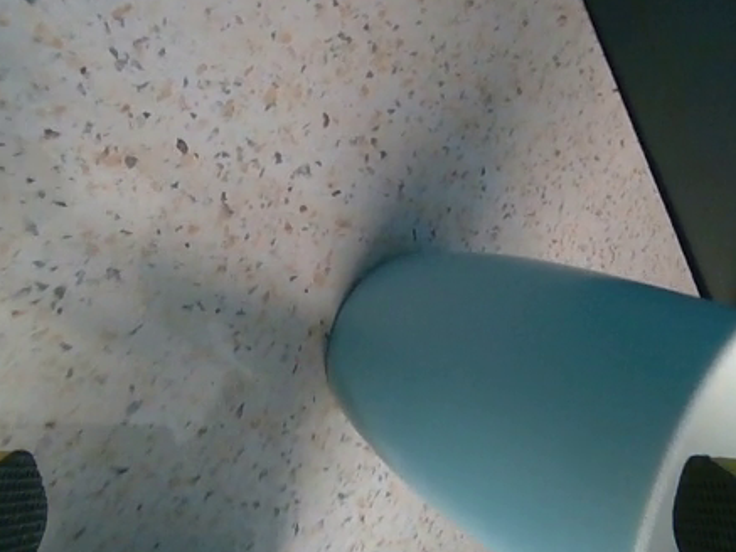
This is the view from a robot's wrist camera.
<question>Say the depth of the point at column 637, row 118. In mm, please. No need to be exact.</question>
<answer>310mm</answer>
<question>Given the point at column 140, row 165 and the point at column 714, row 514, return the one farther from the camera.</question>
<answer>the point at column 140, row 165</answer>
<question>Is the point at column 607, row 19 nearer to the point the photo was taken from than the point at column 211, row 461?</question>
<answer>no</answer>
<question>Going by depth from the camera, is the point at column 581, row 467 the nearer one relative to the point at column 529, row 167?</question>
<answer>yes</answer>
